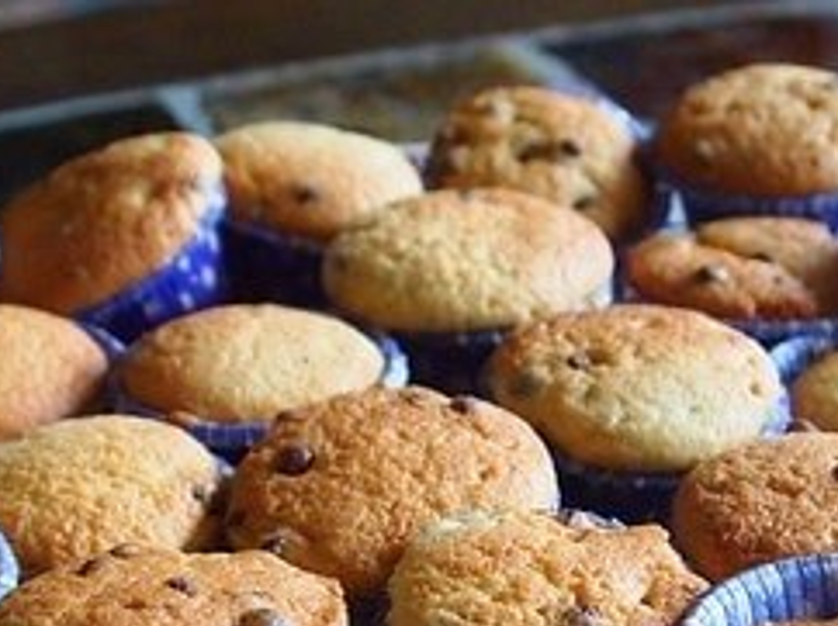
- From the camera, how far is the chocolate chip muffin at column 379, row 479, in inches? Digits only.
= 25.5
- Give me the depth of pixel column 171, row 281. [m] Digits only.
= 0.762
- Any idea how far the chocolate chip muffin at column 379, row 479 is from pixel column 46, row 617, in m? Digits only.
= 0.082
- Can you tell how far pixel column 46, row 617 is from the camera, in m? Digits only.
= 0.596
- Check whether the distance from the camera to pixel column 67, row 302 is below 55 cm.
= no
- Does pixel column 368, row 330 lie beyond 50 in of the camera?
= no
